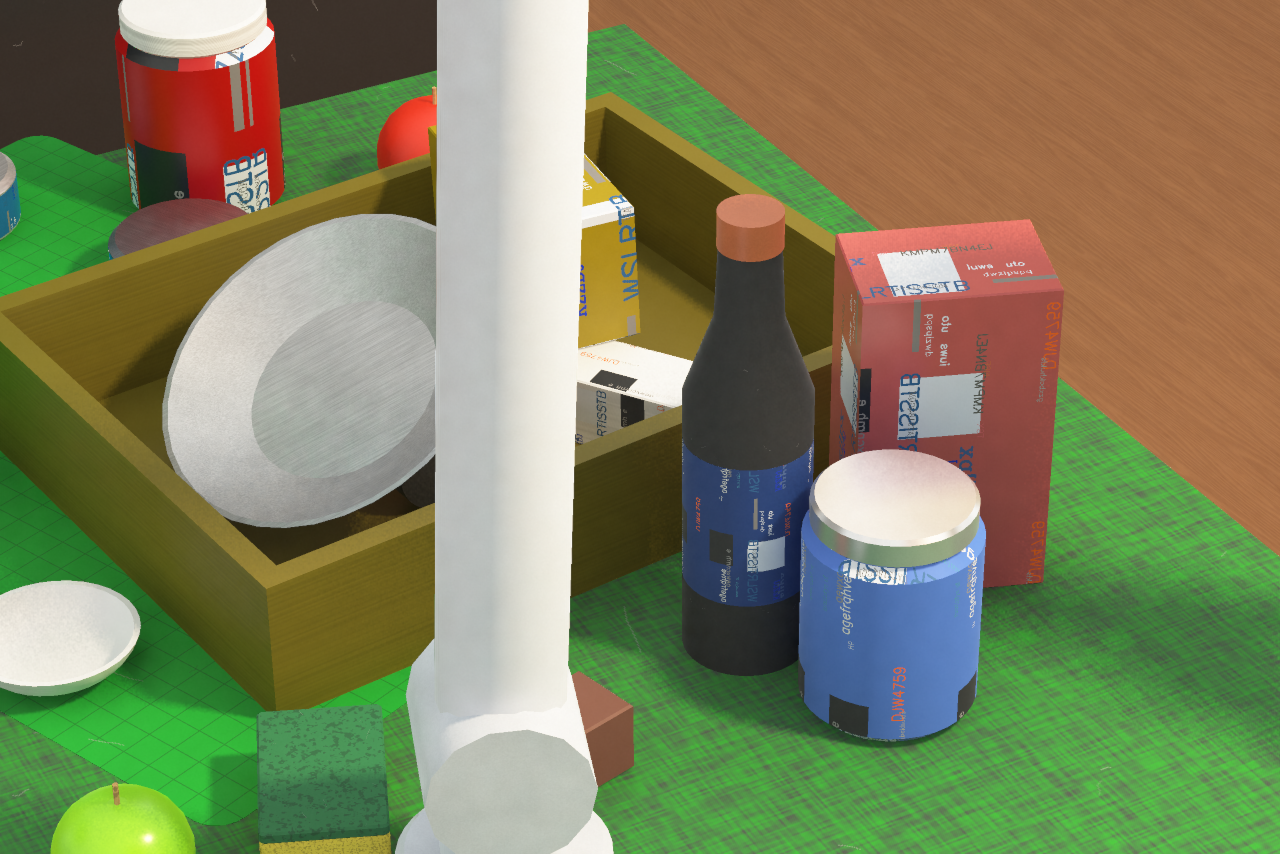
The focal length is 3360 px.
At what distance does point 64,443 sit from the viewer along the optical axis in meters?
1.646

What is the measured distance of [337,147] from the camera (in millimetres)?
2000

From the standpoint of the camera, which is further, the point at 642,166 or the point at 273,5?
the point at 273,5

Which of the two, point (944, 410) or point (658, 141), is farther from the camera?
point (658, 141)

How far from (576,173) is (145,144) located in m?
0.719

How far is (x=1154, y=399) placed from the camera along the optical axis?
2.887 meters

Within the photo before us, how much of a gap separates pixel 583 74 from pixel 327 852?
39.6 centimetres

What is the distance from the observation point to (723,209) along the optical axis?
57.61 inches

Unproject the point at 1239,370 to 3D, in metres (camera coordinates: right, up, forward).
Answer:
(0.522, 0.049, 2.925)

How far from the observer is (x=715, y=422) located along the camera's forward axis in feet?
4.893

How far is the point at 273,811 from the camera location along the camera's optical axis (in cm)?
143.6

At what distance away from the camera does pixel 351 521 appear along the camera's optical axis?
1.666 metres

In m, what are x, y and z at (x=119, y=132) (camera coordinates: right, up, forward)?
(-0.338, 0.191, 2.179)

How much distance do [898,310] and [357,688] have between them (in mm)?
305

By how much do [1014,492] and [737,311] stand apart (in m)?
0.197

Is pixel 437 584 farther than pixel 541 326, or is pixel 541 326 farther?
pixel 437 584

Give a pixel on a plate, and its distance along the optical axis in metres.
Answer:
[310,375], 1.687 metres

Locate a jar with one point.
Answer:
[200,102]

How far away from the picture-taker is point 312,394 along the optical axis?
5.510 ft
